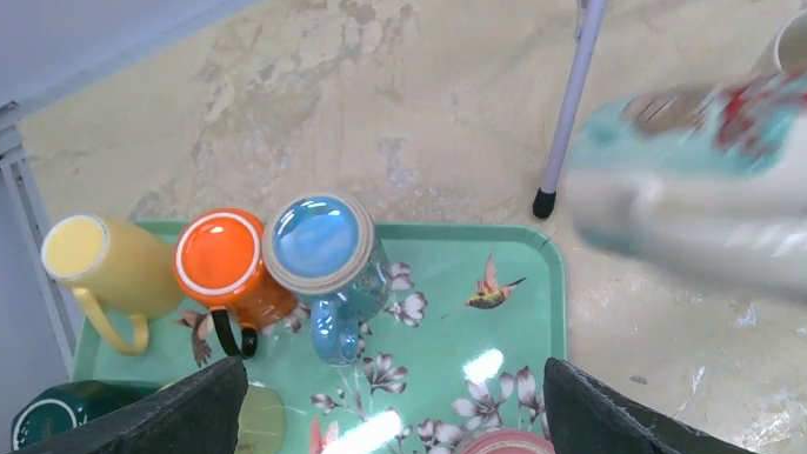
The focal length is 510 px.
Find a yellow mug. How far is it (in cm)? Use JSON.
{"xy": [106, 258], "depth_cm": 38.9}
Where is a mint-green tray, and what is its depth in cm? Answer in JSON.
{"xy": [448, 380], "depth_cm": 44.4}
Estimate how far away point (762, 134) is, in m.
0.15
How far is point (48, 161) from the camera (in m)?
0.54
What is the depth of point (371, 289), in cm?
40.1
